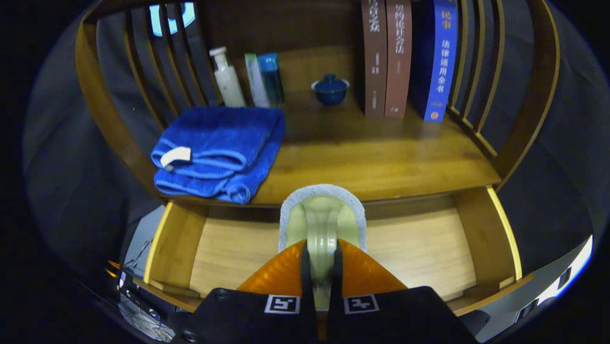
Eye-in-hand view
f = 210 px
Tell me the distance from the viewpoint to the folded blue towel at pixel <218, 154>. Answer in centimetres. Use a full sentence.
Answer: From the viewpoint of this photo, the folded blue towel at pixel <218, 154> is 24.3 cm away.
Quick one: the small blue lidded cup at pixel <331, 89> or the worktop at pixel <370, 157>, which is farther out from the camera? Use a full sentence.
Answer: Comparing how far the worktop at pixel <370, 157> and the small blue lidded cup at pixel <331, 89> are from the camera, the farther is the small blue lidded cup.
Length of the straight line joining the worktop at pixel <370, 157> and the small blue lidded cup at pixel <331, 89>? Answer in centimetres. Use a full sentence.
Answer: The worktop at pixel <370, 157> and the small blue lidded cup at pixel <331, 89> are 17.5 cm apart.
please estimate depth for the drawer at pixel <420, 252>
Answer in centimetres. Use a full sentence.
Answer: The range from the camera to the drawer at pixel <420, 252> is 27.2 cm.
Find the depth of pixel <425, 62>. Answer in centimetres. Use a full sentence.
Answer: From the lens, pixel <425, 62> is about 25.3 cm away.
